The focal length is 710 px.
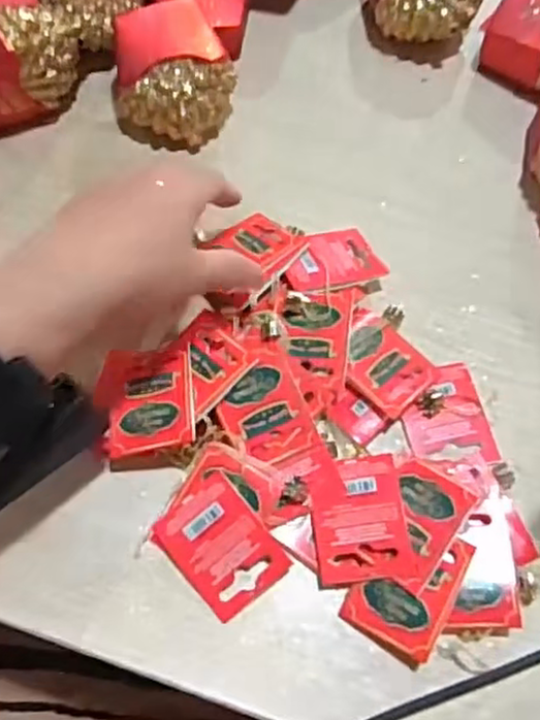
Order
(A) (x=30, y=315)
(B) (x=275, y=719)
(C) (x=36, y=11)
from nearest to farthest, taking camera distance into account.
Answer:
(A) (x=30, y=315), (B) (x=275, y=719), (C) (x=36, y=11)

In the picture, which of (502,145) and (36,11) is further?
(502,145)

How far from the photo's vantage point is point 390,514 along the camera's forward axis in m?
0.36

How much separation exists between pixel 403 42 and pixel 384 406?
28.2 cm

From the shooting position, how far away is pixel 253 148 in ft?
1.53

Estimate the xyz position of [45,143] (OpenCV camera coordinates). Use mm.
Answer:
(-151, -147, 468)

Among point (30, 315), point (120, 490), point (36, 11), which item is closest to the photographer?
point (30, 315)

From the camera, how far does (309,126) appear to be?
0.48 meters

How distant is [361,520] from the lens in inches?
14.12

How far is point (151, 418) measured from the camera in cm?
36.9

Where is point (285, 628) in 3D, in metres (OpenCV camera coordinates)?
(0.007, 0.130, 0.354)

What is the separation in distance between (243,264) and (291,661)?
0.20m

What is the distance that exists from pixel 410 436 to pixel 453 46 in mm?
302

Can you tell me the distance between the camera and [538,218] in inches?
17.76

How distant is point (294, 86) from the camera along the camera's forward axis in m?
0.49

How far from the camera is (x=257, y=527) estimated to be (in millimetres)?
360

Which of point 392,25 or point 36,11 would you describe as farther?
point 392,25

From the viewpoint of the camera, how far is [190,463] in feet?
1.22

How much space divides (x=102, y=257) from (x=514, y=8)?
1.165 feet

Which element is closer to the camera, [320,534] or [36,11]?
[320,534]

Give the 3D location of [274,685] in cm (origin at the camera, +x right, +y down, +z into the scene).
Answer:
(0.1, 15.3, 34.5)

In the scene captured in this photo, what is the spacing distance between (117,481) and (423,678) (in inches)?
7.05

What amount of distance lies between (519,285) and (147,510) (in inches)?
10.19
